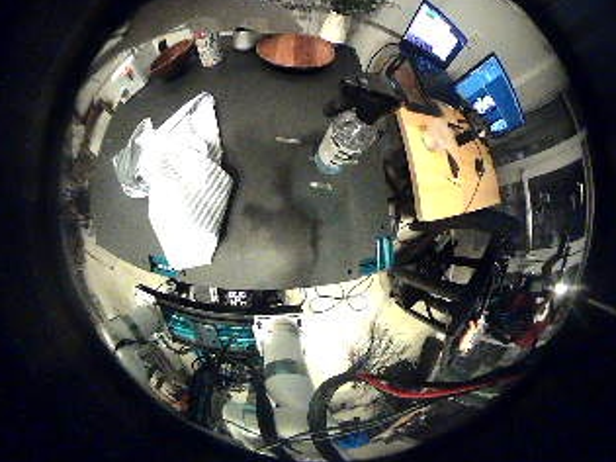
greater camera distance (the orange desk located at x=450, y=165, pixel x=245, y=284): the orange desk located at x=450, y=165
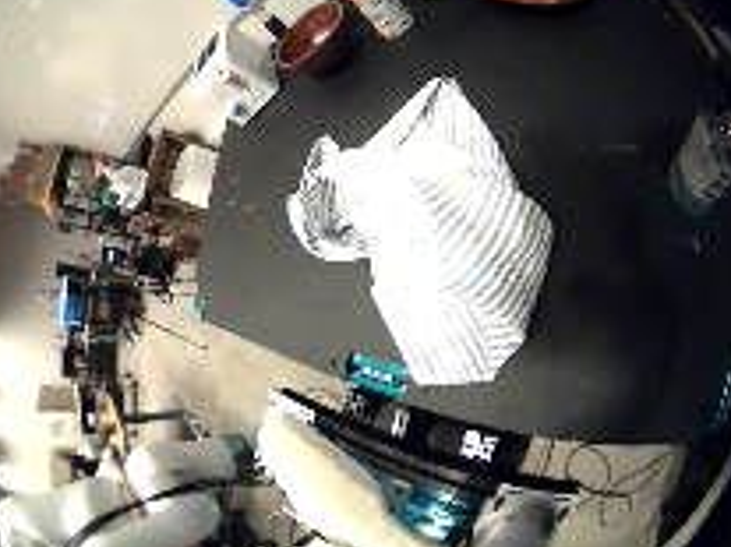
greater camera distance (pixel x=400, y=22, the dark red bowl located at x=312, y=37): the dark red bowl located at x=312, y=37
